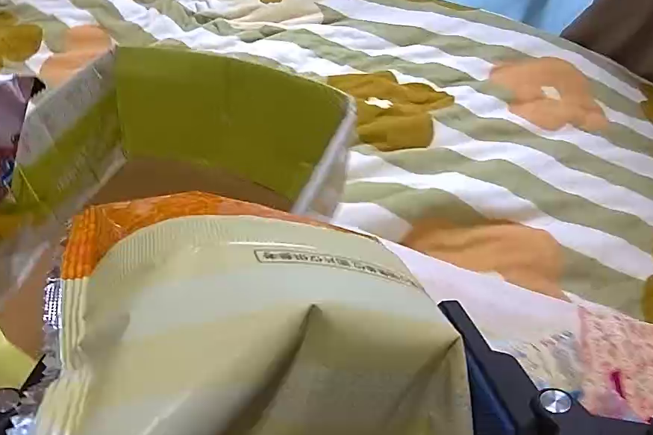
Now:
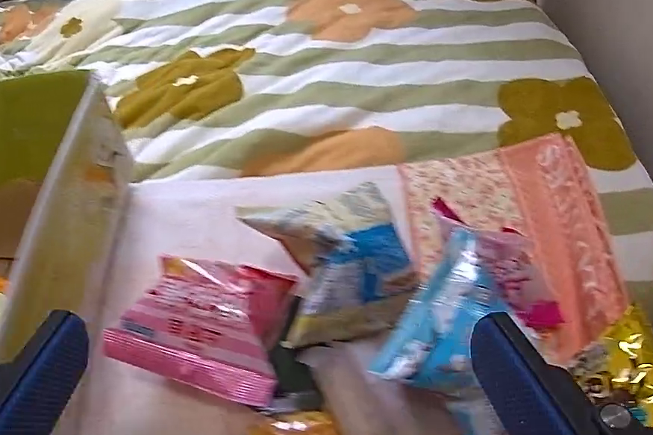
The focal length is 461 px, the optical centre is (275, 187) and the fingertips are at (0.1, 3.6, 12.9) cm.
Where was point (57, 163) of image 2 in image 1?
[308, 189]
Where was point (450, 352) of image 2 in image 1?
out of view
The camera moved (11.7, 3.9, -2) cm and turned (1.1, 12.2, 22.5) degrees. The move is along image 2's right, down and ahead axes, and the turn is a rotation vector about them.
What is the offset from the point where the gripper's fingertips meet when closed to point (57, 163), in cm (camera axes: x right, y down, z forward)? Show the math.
Same point in image 1: (308, 189)
Lens distortion: too large to triangulate
Depth: about 30.0 cm
Right of the camera: about -15.5 cm
Down from the camera: about -1.7 cm
From the fingertips = (right, down, depth) - fingertips = (-15.5, -1.7, 30.0) - (0.1, 3.6, 12.9) = (-15.6, -5.3, 17.1) cm
Between the fingers? no
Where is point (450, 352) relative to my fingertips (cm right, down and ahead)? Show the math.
Same point in image 1: out of view, so can't triangulate
Depth: about 23.0 cm
Right of the camera: about 9.7 cm
Down from the camera: about 9.1 cm
From the fingertips = (right, down, depth) - fingertips = (9.7, 9.1, 23.0) - (0.1, 3.6, 12.9) = (9.6, 5.5, 10.1) cm
Between the fingers? no
